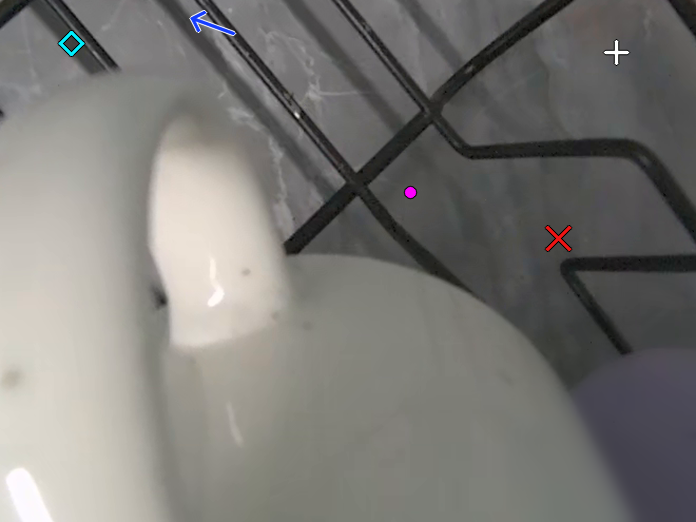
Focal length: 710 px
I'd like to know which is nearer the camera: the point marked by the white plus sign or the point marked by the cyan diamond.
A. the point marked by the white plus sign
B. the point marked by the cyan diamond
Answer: B
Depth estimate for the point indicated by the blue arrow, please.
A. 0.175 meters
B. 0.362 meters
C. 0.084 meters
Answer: A
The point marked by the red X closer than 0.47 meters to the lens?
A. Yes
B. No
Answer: A
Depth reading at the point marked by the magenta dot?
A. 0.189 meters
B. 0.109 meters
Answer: A
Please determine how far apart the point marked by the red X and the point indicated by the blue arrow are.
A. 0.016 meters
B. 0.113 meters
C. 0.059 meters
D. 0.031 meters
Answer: B
